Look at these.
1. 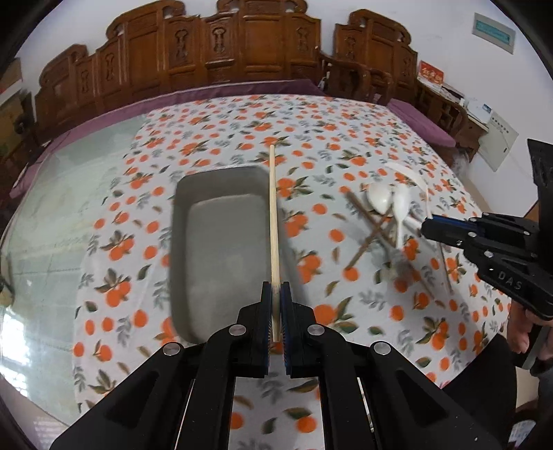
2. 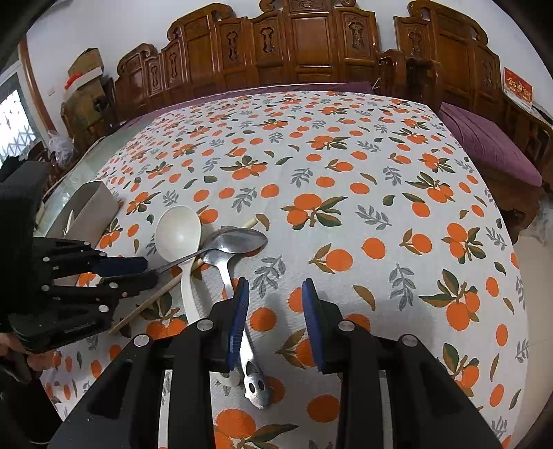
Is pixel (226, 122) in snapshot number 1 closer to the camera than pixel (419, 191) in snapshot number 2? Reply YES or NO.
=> NO
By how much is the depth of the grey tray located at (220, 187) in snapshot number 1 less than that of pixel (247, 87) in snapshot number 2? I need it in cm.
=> 74.5 centimeters
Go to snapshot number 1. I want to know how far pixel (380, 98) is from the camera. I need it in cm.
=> 70.8 centimeters
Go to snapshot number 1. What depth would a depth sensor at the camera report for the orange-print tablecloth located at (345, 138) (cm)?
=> 43.9 centimeters
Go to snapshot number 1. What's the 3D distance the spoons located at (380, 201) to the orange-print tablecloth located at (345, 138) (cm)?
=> 21.8 centimeters
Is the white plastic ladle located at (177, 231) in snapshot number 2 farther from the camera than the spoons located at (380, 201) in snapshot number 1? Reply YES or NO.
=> NO
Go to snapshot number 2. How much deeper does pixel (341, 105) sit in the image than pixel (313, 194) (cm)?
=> 15.9 centimeters
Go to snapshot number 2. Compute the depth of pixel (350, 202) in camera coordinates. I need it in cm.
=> 20.5 centimeters
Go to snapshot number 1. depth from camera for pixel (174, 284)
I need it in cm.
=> 18.9 centimeters
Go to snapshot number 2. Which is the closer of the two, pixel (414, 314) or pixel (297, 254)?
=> pixel (414, 314)
